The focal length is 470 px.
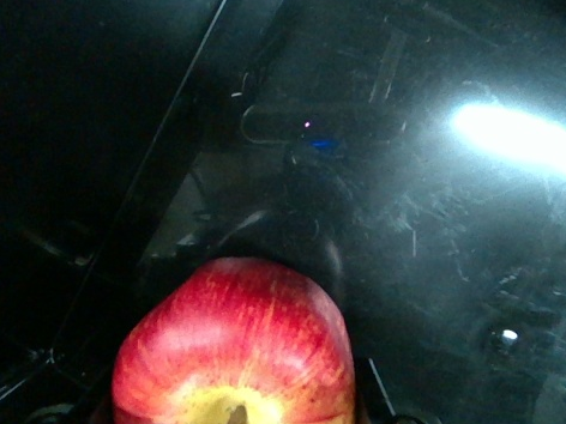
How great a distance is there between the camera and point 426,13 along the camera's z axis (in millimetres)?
154

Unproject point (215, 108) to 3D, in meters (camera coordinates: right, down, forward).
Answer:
(-0.024, -0.037, 0.166)

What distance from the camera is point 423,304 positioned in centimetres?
17.1

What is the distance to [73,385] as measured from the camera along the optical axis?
0.193 metres

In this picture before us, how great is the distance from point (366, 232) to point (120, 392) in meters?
0.096

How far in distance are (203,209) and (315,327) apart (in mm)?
72

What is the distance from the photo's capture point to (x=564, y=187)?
0.159 metres

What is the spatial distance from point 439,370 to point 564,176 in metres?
0.082

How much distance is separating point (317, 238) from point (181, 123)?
0.212ft

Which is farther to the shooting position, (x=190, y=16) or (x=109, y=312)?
(x=109, y=312)

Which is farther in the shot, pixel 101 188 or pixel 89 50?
pixel 101 188

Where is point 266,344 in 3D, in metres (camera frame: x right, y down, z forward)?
(-0.004, 0.032, 0.113)

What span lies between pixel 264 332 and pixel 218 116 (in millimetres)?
85

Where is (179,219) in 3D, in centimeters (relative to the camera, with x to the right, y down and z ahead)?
(-3.9, 0.3, 17.5)

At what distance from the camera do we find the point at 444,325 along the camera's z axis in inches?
6.75

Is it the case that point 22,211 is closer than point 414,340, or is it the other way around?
point 22,211

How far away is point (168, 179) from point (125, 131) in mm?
29

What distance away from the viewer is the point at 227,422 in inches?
4.64

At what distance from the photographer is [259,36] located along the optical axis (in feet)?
0.524

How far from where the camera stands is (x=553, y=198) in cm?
16.0

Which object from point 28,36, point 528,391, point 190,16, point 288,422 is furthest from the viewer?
point 528,391

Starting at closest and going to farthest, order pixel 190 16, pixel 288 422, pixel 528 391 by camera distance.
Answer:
pixel 288 422, pixel 190 16, pixel 528 391

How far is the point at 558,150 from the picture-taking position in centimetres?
15.7
